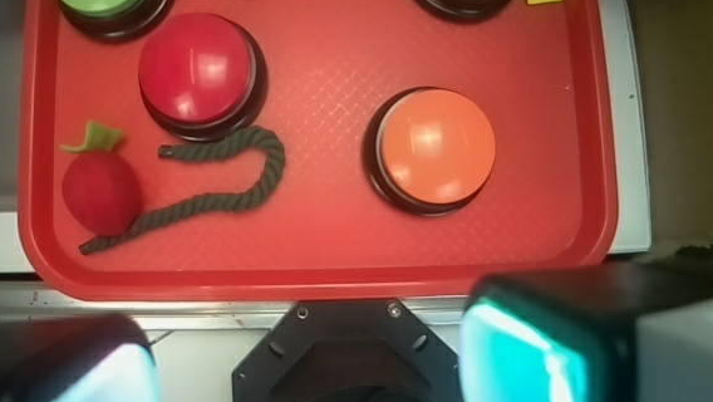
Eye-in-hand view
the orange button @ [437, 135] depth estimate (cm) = 25
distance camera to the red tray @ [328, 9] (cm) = 29
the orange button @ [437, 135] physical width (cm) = 7
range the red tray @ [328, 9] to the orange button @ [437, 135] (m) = 0.12
